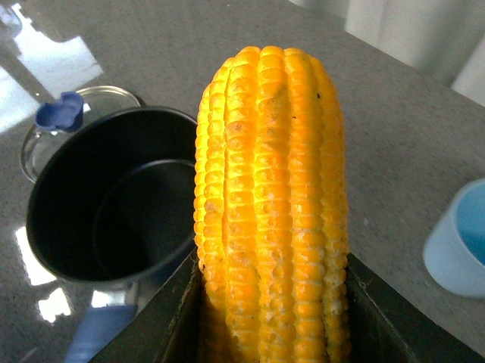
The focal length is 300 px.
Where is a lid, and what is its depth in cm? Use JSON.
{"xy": [59, 119], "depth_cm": 34.6}
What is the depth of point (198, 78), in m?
0.440
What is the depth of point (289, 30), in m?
0.481
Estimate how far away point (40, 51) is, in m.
0.528
